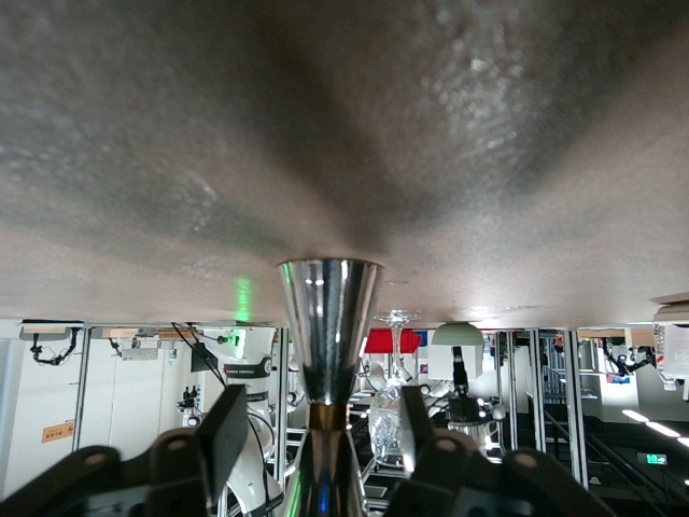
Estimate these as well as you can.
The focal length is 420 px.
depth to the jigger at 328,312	5.7 inches
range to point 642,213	3.5 inches
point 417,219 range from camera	3.7 inches
